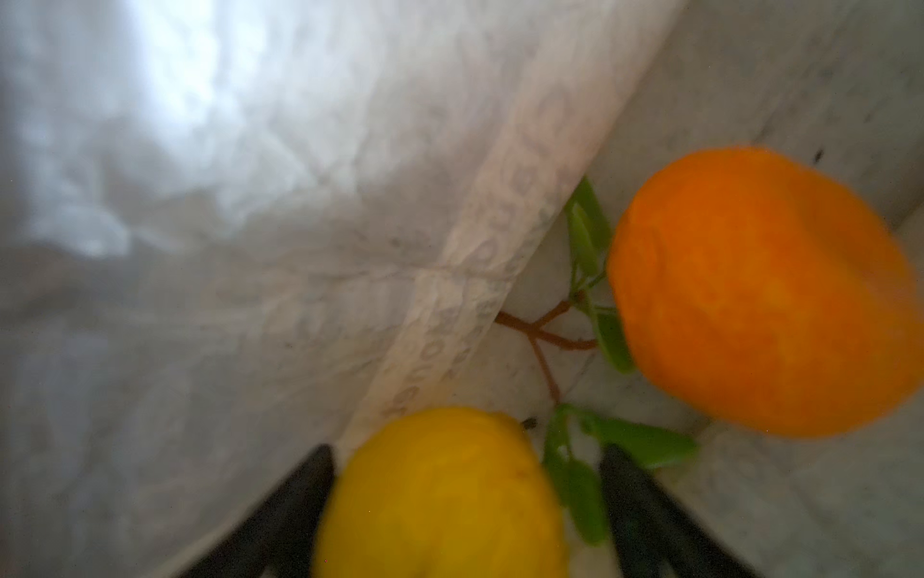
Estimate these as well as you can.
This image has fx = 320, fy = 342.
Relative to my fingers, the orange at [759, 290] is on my right.
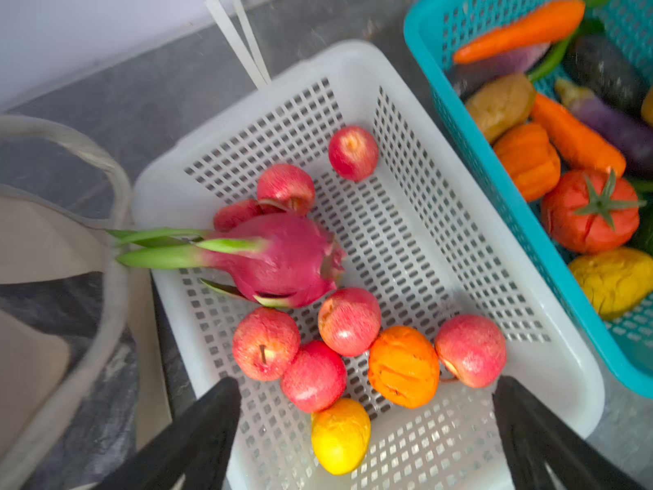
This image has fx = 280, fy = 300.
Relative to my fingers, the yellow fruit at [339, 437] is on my left.
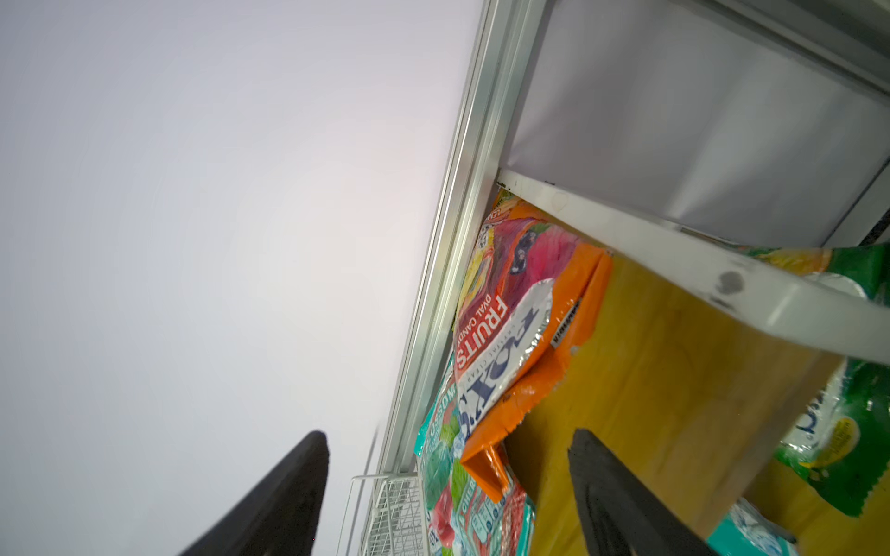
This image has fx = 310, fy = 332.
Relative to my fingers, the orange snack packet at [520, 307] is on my right.
